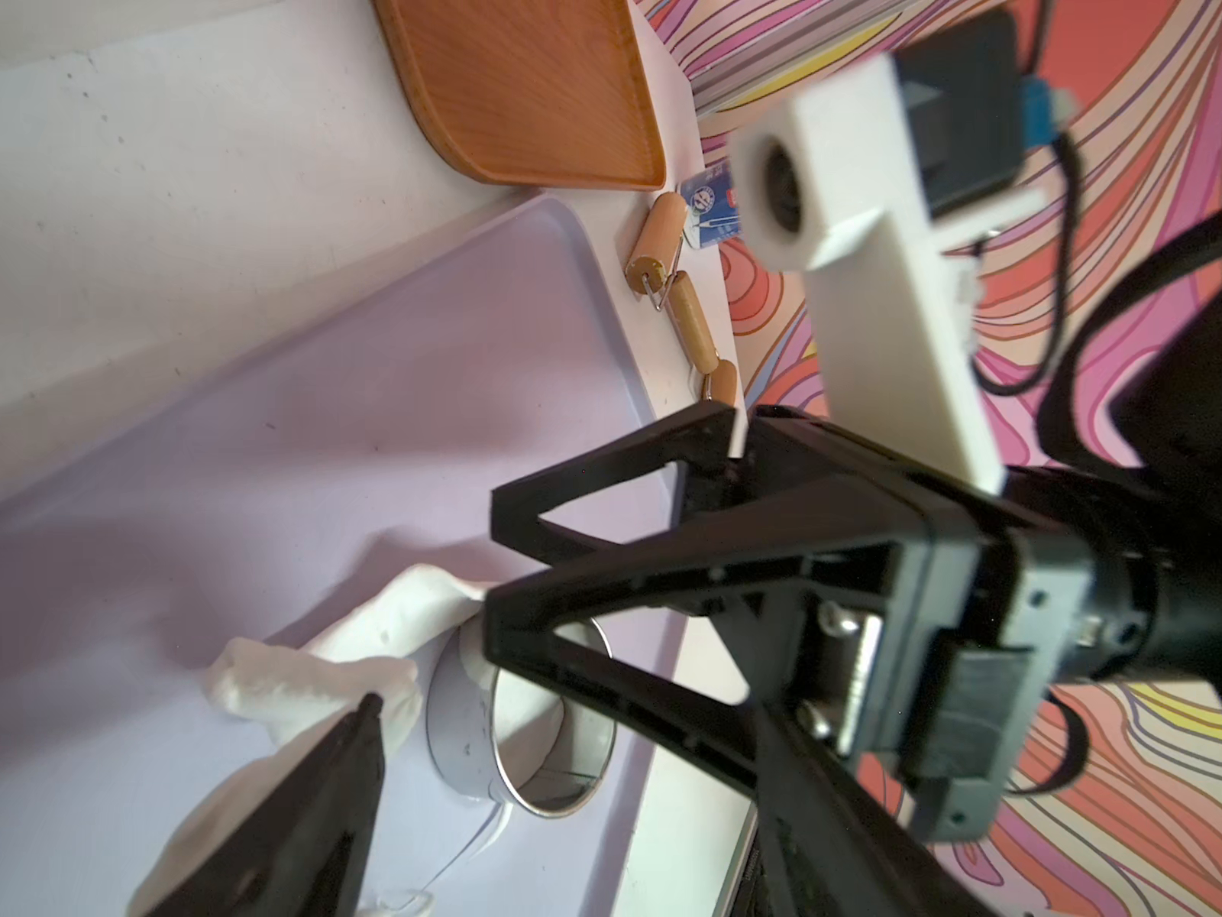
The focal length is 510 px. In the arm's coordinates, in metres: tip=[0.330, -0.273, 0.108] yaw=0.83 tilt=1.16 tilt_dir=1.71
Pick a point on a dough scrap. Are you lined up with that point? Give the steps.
Dough scrap: at (335, 671)
Going straight down, the gripper lands at: (294, 705)
Error right in the image ~ -0.004 m
Error up in the image ~ 0.010 m
Image right, in the arm's axes = (cos(yaw), sin(yaw)) = (cos(0.83), sin(0.83)) = (0.675, 0.738)
Image up, in the arm's axes = (-sin(yaw), cos(yaw)) = (-0.738, 0.675)
Move = error right * image right + error up * image up = -0.004 * (0.675, 0.738) + 0.010 * (-0.738, 0.675) = (-0.010, 0.004) m
New position = tip + move = (0.330, -0.273) + (-0.010, 0.004) = (0.320, -0.269) m
Distance to move = sqrt((-0.010)**2 + 0.004**2) = 0.011 m
Lined up (within 0.02 m)? 0.011 < 0.02, so yes
